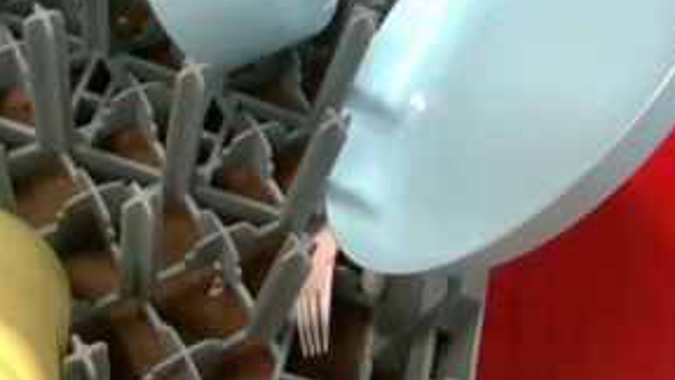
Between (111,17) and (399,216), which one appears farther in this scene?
(111,17)

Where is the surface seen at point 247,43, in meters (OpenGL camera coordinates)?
(-0.035, 0.057, -0.308)

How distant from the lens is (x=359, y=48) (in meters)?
0.308

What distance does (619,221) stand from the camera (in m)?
0.402

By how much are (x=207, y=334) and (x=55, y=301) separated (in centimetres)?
9.4

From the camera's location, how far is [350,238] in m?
0.291

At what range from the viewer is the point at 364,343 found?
1.081ft

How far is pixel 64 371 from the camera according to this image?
21.5 cm

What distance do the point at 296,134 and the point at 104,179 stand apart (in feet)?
0.287

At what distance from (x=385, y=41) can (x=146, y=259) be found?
15.3cm

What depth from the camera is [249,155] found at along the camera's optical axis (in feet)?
1.129

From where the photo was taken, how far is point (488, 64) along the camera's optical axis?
316mm

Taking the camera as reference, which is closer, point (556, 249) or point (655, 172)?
point (556, 249)

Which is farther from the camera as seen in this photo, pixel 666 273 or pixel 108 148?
pixel 666 273

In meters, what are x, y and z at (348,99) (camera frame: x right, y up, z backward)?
(0.005, 0.040, -0.346)

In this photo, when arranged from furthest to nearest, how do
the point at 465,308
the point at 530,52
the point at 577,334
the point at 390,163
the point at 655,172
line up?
the point at 655,172
the point at 577,334
the point at 390,163
the point at 530,52
the point at 465,308

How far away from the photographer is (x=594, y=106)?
0.822 feet

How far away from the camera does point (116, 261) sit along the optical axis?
1.043 feet

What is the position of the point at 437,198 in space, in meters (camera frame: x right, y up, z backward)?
(0.039, -0.004, -0.294)

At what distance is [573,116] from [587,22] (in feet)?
0.138

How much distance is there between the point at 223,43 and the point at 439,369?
0.489 ft

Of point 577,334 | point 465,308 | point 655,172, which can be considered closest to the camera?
point 465,308

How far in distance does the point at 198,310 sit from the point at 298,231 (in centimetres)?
5.5
